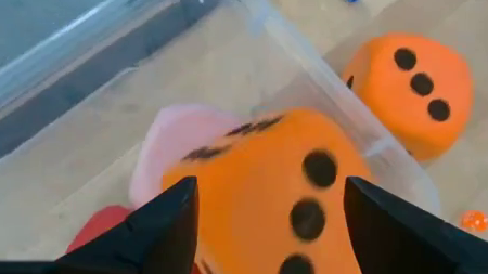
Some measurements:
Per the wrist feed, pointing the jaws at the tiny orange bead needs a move down.
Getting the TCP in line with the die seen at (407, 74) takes 112 millimeters to the right and 9 millimeters up.
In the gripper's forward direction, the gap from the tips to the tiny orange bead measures 170 millimeters.
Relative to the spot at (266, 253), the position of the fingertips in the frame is higher.
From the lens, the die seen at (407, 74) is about 250 millimeters away.
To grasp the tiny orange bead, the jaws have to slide right.
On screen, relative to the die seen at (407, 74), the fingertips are lower.
